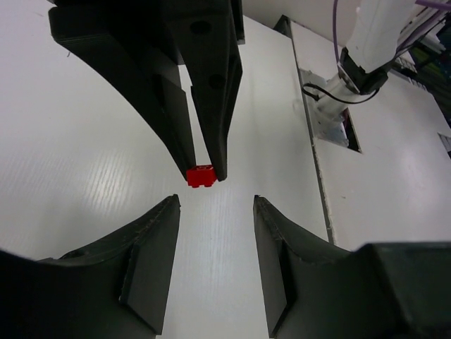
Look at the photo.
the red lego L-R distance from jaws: 1.1 cm left
